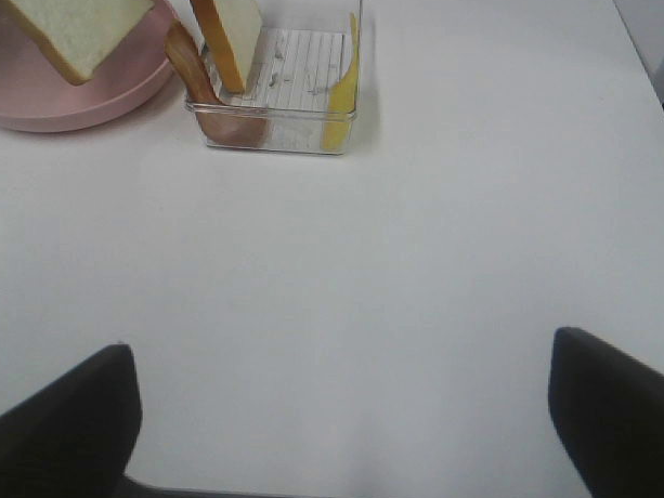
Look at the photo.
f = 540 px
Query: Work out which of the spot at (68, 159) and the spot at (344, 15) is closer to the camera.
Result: spot at (68, 159)
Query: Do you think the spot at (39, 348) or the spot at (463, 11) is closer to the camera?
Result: spot at (39, 348)
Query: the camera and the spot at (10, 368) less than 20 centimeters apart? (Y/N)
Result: N
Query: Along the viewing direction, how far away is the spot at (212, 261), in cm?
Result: 38.8
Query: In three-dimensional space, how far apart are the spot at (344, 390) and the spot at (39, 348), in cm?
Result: 19.4
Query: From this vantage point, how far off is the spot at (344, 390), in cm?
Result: 33.7
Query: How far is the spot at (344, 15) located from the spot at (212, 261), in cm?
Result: 32.0
